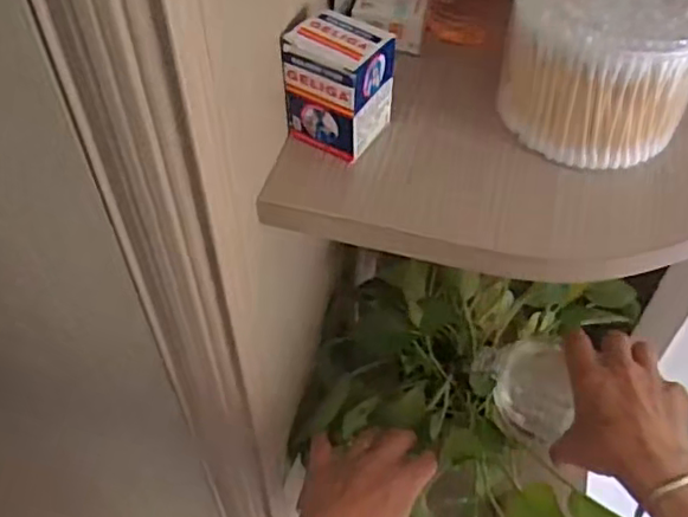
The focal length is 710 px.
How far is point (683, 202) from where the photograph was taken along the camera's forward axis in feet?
1.161

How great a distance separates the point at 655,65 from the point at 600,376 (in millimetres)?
245

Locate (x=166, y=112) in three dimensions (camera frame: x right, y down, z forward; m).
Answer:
(-0.068, -0.055, 0.272)

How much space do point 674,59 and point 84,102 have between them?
256 millimetres

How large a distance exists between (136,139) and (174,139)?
0.053ft

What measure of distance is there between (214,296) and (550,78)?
0.638 ft

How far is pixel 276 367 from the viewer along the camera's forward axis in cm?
48.5

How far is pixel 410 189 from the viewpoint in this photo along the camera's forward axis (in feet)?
1.201

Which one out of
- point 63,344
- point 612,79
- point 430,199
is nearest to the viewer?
point 612,79

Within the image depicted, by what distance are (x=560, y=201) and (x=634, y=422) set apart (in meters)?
0.183

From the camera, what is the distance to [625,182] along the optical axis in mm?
364

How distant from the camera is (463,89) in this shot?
0.428 meters

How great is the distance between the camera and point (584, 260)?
0.341 meters

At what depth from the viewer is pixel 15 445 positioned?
55.94 inches

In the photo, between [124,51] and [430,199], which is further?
[430,199]

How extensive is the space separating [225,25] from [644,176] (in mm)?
224

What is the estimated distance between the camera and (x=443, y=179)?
371 mm

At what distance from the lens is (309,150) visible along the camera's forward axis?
382mm

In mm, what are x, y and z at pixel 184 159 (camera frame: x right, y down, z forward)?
(-64, -40, 288)

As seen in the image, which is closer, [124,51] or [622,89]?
[124,51]

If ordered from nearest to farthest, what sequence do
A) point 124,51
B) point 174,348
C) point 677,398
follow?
point 124,51 → point 174,348 → point 677,398

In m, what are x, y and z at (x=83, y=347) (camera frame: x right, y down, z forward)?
(-0.519, 0.177, 1.418)

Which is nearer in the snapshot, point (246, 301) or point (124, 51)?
point (124, 51)
